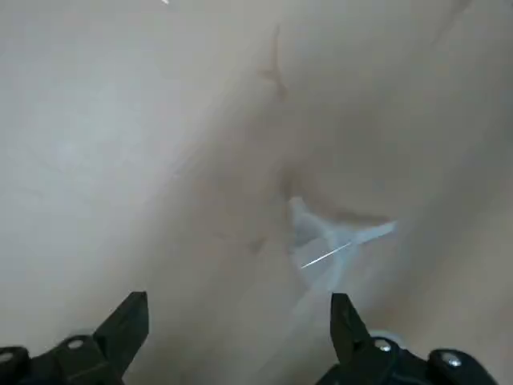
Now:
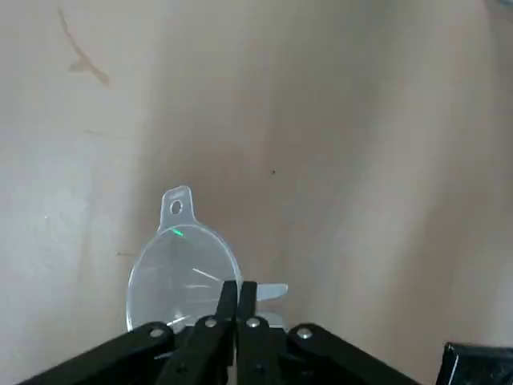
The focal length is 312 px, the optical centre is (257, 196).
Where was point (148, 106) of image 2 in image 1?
[316, 120]
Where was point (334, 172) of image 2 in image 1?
[431, 232]
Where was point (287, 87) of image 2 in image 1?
[429, 148]
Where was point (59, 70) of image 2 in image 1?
[263, 66]
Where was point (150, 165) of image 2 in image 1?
[294, 167]
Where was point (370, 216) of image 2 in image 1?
[442, 280]
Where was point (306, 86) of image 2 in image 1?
[445, 154]
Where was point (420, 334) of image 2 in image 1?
out of view
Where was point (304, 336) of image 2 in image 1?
on the gripper
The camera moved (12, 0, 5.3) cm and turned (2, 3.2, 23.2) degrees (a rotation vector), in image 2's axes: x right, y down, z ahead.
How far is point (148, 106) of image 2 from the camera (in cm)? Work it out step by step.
In image 1: (316, 120)
Lens distortion: small
With the camera's turn undone = (316, 120) rotated by (-2, -3.2, -23.2) degrees = (266, 118)
Shift in x = 266 − 148 = 118 px
Pixels from centre = 266 − 257 = 9 px
Depth = (focal length × move right − pixels from centre × move ahead) ÷ shift = (312 × 12 − 9 × 5.3) ÷ 118 = (3744 − 47.7) ÷ 118 = 3696.3 ÷ 118 = 31.3 cm
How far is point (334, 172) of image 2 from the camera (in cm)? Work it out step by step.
In image 1: (431, 232)
Lens distortion: small
With the camera's turn undone = (431, 232) rotated by (-2, -3.2, -23.2) degrees = (412, 175)
Shift in x = 412 − 334 = 78 px
Pixels from centre = 412 − 257 = 155 px
Depth = (focal length × move right − pixels from centre × move ahead) ÷ shift = (312 × 12 − 155 × 5.3) ÷ 78 = (3744 − 821.5) ÷ 78 = 2922.5 ÷ 78 = 37.5 cm
